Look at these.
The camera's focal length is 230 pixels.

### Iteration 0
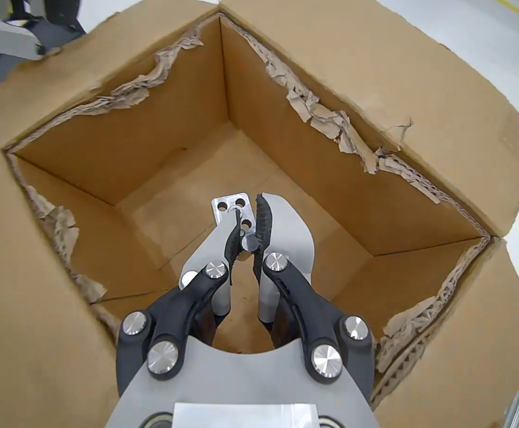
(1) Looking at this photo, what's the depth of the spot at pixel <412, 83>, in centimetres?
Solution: 18 cm

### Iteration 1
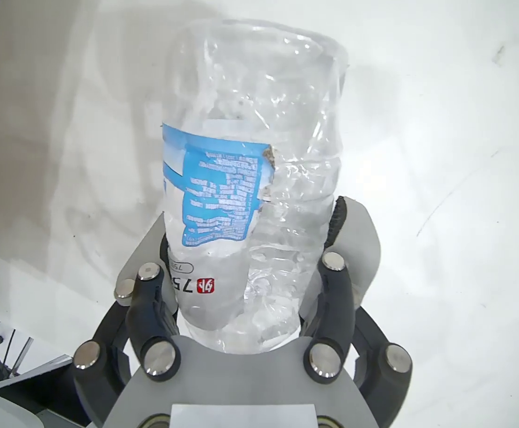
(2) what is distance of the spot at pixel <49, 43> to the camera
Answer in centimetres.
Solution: 11 cm
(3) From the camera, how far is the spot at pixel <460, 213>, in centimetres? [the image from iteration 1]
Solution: 13 cm
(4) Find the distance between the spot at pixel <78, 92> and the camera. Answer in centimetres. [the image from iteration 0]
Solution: 17 cm
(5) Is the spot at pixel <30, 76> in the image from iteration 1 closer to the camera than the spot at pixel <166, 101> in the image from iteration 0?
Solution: yep
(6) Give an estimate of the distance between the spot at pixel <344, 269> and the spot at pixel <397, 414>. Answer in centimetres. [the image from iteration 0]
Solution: 17 cm
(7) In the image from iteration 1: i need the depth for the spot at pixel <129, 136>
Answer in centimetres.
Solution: 13 cm
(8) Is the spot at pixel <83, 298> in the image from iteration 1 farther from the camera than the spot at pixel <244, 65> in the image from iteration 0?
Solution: nope
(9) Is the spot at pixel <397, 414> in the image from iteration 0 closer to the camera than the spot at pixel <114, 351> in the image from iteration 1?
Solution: nope
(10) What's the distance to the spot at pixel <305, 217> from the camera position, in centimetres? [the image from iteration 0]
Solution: 31 cm
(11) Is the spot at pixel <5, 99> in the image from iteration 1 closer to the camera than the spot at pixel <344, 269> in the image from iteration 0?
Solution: yep
